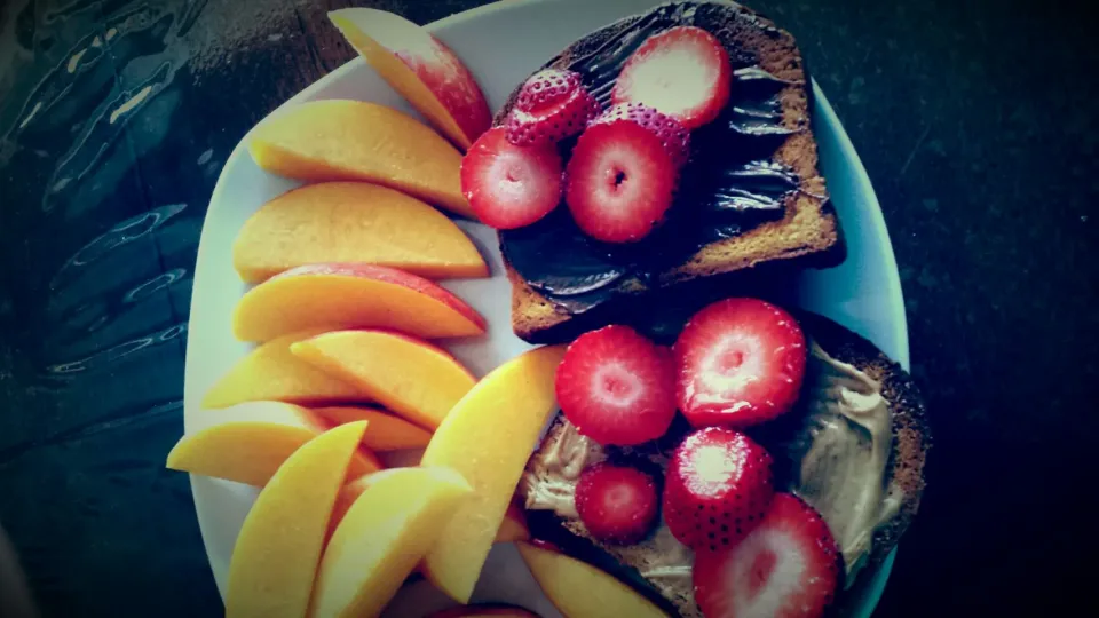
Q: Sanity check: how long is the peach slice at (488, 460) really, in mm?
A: 66
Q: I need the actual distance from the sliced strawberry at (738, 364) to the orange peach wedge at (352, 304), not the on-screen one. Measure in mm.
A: 104
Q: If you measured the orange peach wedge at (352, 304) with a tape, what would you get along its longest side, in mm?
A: 65
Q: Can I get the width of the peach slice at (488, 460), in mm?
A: 24
